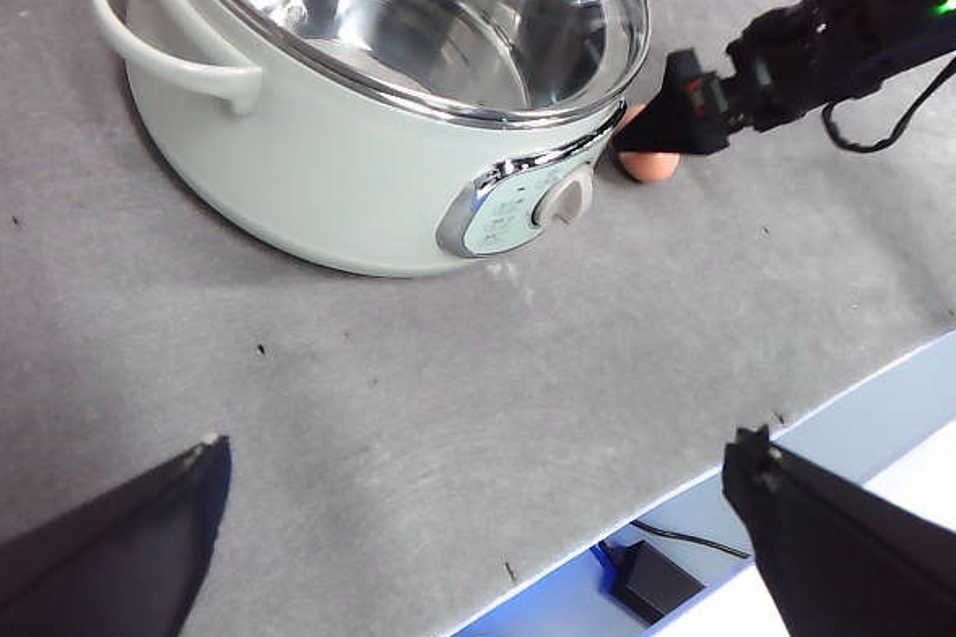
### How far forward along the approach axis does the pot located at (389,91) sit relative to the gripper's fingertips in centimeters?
17.5 cm

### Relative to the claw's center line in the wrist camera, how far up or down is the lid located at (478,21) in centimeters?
7.8 cm up

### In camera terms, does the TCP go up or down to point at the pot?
up

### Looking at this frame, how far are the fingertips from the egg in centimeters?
42.7 cm

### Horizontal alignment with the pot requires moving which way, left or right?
left

